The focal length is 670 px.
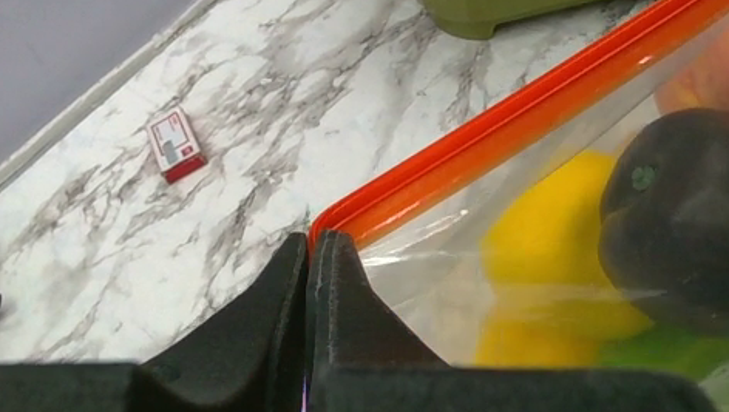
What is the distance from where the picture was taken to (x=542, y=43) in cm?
53.4

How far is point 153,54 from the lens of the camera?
0.679m

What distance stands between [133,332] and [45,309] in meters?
0.090

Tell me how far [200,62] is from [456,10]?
0.867ft

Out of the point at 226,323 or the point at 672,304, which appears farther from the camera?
the point at 672,304

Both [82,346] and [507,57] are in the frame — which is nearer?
[82,346]

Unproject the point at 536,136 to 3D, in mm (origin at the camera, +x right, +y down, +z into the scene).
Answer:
(41, -17, 159)

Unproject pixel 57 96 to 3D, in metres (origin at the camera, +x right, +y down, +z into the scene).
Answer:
(-0.313, -0.112, 0.667)

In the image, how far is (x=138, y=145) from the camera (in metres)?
0.601

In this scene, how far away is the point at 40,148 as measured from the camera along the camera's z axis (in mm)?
644

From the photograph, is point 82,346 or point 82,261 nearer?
point 82,346

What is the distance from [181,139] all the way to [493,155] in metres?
0.455

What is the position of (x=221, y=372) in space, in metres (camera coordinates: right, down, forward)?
(-0.016, 0.018, 0.075)

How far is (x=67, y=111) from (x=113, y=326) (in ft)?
0.898

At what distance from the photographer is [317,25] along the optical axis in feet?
2.063

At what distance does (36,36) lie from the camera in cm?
62.3

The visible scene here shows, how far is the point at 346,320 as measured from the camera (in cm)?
9.5

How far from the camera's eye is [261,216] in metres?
0.512

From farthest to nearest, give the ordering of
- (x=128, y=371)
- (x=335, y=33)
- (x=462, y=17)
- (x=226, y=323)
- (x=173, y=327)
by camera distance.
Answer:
(x=335, y=33)
(x=462, y=17)
(x=173, y=327)
(x=226, y=323)
(x=128, y=371)

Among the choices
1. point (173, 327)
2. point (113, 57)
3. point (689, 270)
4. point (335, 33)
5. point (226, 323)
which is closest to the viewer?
point (226, 323)

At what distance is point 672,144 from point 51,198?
0.554 m

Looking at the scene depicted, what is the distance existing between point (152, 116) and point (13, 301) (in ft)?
0.661

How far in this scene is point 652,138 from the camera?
172 millimetres
